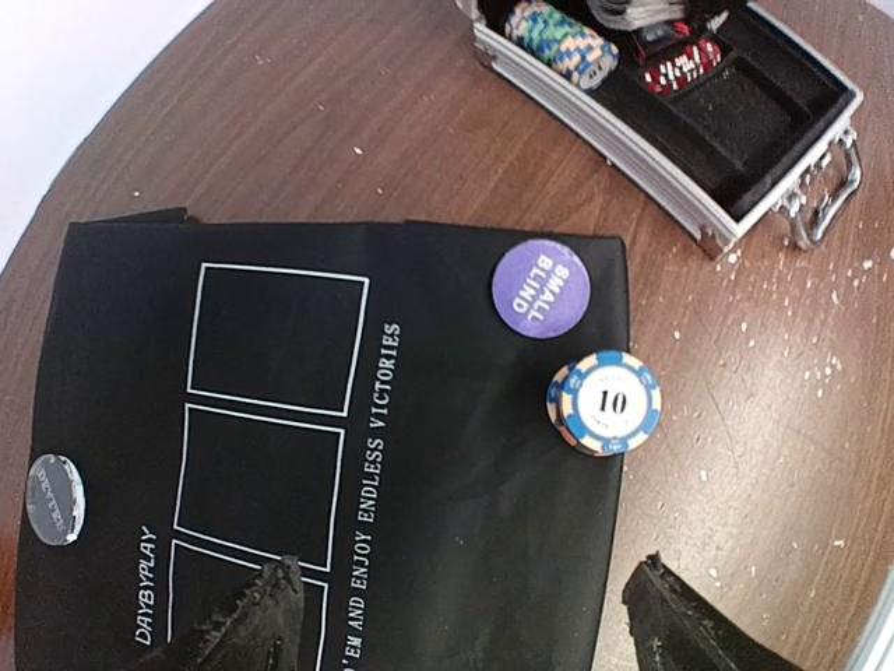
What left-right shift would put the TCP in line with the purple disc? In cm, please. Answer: 3 centimeters to the right.
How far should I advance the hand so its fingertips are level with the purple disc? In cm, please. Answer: About 15 centimeters.
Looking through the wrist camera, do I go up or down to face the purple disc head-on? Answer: Up.
